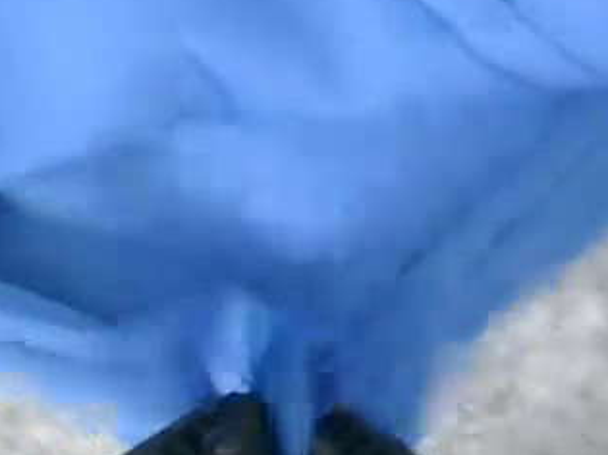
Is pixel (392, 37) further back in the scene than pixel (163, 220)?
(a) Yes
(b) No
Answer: b
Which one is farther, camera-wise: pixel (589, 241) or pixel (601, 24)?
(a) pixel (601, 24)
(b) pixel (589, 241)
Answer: b
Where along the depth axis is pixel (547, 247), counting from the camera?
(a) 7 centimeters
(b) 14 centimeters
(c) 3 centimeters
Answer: b
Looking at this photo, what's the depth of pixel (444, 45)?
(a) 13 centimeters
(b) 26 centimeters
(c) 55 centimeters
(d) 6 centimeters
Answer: a
